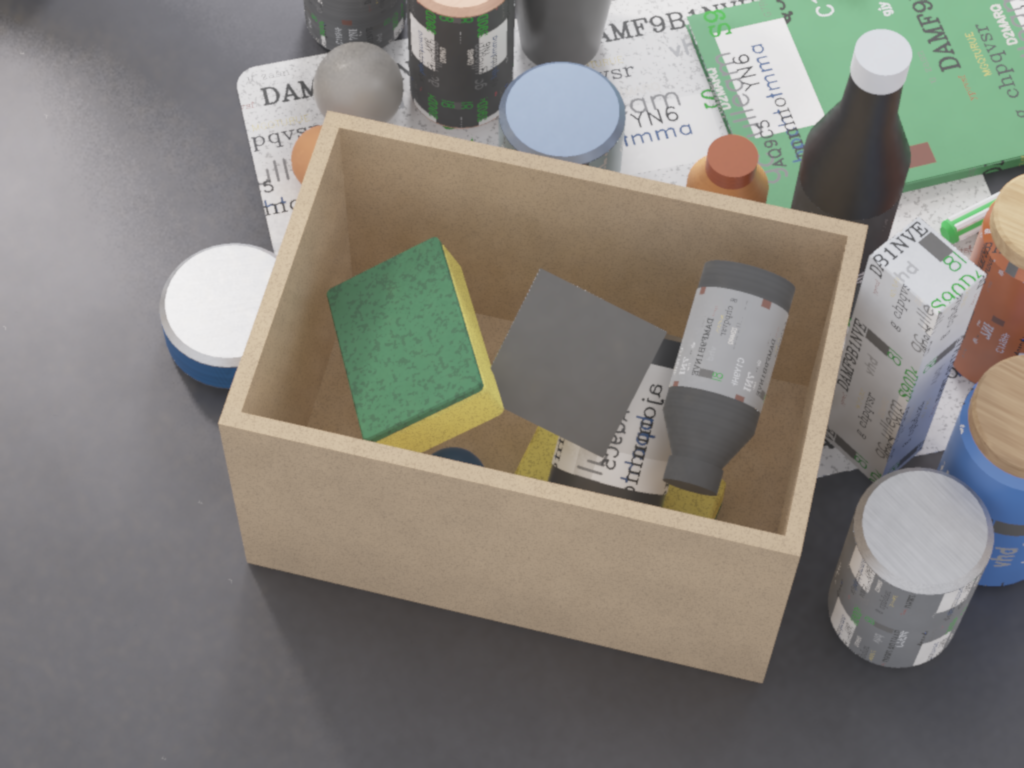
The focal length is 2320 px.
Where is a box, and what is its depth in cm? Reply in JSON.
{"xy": [901, 348], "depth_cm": 122.9}
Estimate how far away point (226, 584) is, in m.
1.318
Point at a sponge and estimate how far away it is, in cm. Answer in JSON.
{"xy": [413, 350], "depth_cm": 122.6}
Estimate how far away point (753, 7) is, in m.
1.508
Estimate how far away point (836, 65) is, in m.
1.487
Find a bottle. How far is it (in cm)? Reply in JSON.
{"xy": [861, 146], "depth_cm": 126.2}
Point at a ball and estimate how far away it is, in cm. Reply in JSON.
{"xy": [359, 82], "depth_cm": 142.2}
